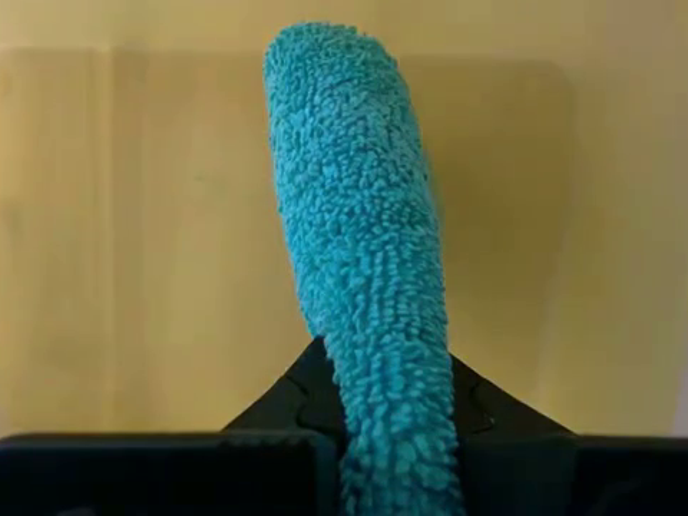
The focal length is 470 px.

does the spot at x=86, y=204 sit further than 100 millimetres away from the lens yes
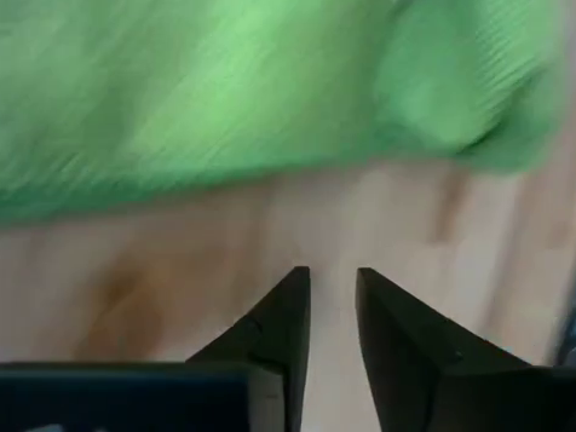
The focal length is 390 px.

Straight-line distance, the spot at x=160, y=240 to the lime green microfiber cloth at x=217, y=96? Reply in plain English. I get 36 millimetres.
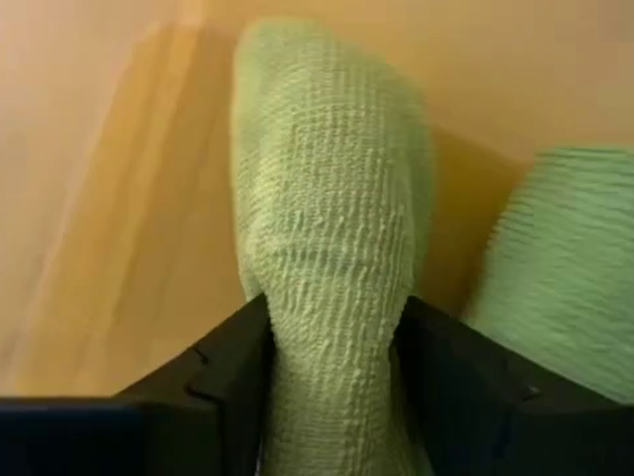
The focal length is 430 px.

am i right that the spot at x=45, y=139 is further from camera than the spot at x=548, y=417 yes
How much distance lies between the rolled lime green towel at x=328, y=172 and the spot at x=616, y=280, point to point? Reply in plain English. Roughly 62 millimetres.
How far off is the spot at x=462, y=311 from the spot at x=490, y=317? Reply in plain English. Approximately 16 millimetres.
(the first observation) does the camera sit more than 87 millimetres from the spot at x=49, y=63 yes
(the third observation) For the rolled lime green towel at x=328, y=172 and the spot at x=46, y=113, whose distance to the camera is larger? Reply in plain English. The farther one is the spot at x=46, y=113.
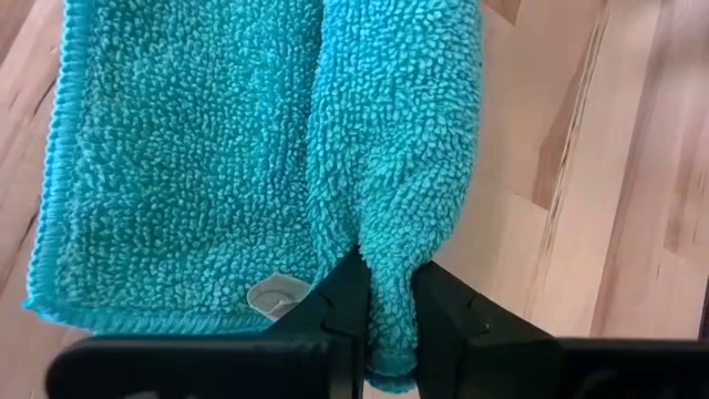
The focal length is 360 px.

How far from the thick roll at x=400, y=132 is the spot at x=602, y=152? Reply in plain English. My estimate is 101 millimetres.
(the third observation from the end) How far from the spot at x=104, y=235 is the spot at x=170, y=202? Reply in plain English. The distance is about 16 millimetres.
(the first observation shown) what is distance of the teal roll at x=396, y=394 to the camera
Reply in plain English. The teal roll at x=396, y=394 sits about 64 millimetres away.
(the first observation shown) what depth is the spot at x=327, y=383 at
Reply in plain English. 71 millimetres.
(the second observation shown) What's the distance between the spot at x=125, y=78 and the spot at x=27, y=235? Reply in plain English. I get 37 millimetres.
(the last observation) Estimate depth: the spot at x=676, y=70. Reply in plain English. Close to 163 millimetres.
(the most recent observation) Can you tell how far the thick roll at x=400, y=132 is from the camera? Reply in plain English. Around 92 millimetres.
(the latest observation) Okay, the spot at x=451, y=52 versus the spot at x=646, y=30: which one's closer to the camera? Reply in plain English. The closer one is the spot at x=451, y=52.
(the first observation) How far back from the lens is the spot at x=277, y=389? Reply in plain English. Its depth is about 69 millimetres.
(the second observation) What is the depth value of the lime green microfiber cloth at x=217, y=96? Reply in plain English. I'd estimate 86 millimetres.
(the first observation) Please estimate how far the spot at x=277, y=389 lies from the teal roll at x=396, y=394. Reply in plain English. My estimate is 18 millimetres.
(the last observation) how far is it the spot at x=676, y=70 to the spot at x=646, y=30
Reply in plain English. That's roughly 27 millimetres.
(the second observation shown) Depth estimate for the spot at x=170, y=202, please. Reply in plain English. Estimated at 92 millimetres.
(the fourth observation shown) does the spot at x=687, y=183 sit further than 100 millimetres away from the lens yes
